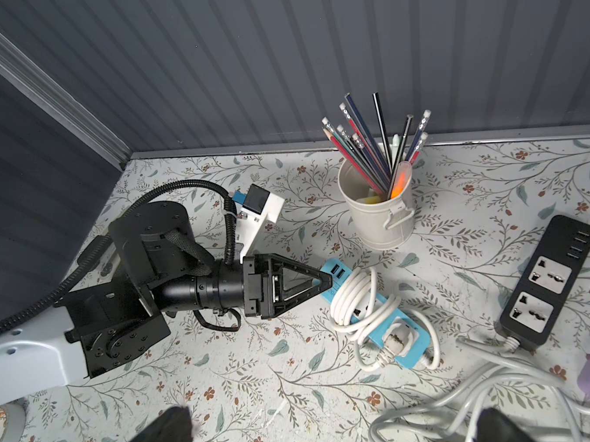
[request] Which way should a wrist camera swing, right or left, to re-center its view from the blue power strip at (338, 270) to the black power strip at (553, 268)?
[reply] right
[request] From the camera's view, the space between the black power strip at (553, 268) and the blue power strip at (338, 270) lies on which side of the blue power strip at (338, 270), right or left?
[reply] right
